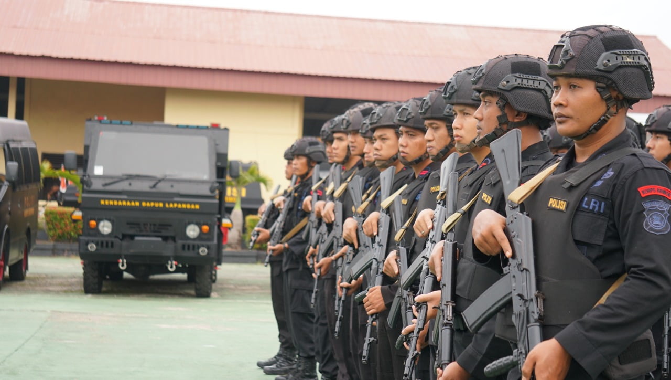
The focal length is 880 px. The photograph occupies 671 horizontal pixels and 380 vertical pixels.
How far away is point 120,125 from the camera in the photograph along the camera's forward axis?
43.6 ft

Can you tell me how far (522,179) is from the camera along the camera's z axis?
356cm

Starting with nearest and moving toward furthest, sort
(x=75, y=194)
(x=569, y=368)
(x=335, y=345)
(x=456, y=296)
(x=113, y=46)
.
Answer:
(x=569, y=368), (x=456, y=296), (x=335, y=345), (x=75, y=194), (x=113, y=46)

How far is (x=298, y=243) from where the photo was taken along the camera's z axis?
27.1 feet

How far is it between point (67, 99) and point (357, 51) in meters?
8.38

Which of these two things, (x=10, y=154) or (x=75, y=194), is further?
(x=75, y=194)

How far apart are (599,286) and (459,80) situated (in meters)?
1.76

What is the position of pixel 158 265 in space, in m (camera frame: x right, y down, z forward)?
(-2.67, 1.13, 13.22)

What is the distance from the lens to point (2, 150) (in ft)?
41.3

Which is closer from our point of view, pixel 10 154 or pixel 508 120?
pixel 508 120

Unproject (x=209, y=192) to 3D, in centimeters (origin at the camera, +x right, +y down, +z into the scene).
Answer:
(-185, 4, 1292)

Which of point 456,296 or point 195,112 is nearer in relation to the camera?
point 456,296

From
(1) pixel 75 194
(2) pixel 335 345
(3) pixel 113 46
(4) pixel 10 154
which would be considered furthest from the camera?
(3) pixel 113 46

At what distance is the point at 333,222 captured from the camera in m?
7.02

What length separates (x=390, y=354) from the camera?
5.26m

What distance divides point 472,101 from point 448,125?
676 mm

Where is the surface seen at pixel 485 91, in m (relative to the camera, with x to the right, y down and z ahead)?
(0.66, -0.43, 3.86)

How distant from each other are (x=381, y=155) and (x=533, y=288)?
3.20m

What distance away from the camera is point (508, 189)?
3.17 meters

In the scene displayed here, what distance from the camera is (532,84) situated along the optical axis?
150 inches

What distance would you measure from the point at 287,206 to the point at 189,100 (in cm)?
1403

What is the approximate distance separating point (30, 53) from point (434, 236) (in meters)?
18.8

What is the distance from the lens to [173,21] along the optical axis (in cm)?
2502
